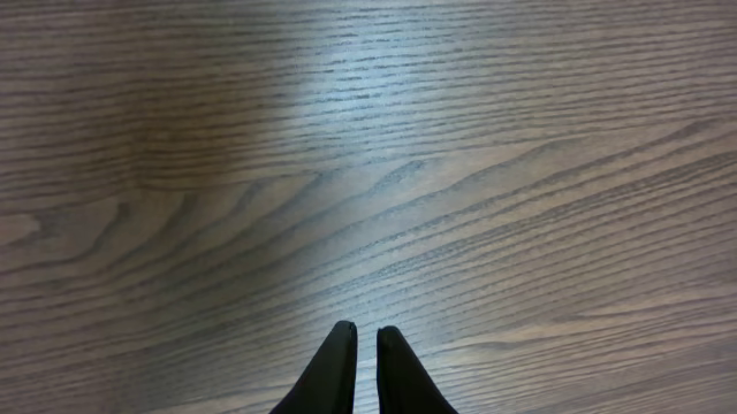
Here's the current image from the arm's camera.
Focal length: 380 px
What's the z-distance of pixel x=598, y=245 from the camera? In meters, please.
0.239 m
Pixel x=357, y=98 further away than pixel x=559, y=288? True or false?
false
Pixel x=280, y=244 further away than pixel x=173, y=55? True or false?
true
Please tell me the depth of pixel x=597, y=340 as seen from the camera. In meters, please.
0.263 m
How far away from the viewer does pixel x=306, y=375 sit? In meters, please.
0.065 m
